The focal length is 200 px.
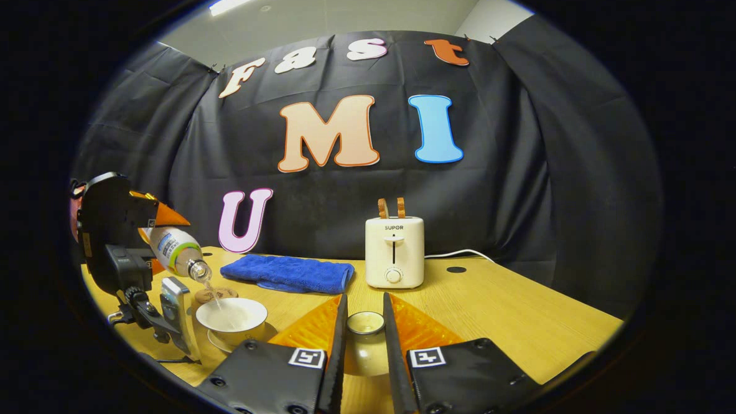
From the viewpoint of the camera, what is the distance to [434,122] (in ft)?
2.09

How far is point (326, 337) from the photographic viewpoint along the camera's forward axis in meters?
0.08

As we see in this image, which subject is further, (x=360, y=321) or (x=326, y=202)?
(x=326, y=202)

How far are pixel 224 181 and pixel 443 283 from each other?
103.5 cm

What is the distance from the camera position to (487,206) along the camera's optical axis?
617 millimetres

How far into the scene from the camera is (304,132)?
0.71 meters

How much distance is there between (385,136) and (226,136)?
2.715 ft

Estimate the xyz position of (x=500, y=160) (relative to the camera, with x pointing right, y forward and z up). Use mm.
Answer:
(478, 587, 193)

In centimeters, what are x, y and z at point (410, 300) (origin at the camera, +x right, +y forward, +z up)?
(8.6, 35.7, -21.4)

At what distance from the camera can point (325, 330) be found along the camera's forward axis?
0.09 m

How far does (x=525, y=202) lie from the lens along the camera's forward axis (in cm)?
55.1

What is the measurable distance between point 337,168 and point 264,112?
50.6cm

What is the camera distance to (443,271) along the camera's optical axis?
1.705ft

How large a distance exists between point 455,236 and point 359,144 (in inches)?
20.01

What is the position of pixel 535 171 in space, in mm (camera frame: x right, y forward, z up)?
(608, 524, 149)

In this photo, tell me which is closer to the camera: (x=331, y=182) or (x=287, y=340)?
(x=287, y=340)

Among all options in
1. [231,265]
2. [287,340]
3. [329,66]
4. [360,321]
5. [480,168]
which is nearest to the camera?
[287,340]

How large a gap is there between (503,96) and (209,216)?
1.48 m

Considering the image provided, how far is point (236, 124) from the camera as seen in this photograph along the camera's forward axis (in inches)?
30.74

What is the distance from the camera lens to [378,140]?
26.90 inches

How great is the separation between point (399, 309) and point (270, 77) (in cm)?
119.1

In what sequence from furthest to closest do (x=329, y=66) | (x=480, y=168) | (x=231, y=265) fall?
1. (x=329, y=66)
2. (x=480, y=168)
3. (x=231, y=265)

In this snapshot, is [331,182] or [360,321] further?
[331,182]
